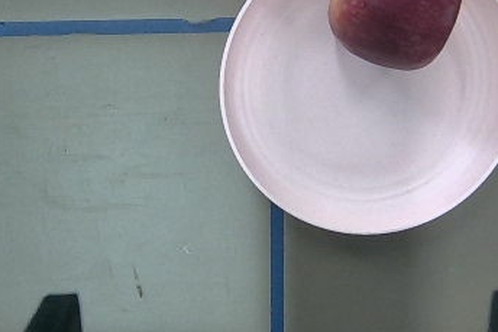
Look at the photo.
- TCP aim correction toward the apple: 72 millimeters to the right, then 70 millimeters up
- remaining stroke from fingertips to the apple: 241 millimeters
